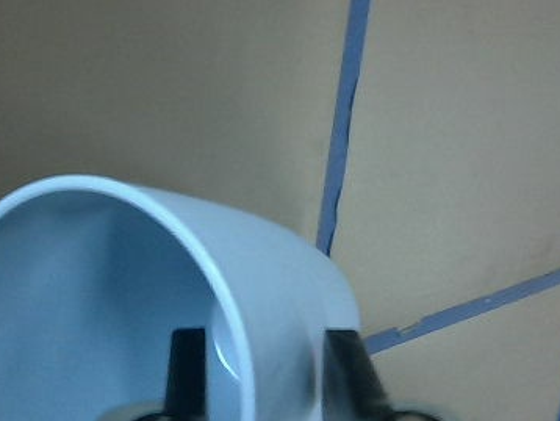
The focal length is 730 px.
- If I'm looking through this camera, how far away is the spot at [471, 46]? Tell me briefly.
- Maybe 29.8 cm.
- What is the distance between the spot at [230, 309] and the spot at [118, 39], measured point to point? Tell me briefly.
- Approximately 8.7 cm.
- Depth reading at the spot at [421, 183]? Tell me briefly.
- Approximately 30.4 cm.
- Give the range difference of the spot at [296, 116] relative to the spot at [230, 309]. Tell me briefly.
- I'd say 9.9 cm.
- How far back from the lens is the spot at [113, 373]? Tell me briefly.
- Its depth is about 21.2 cm.
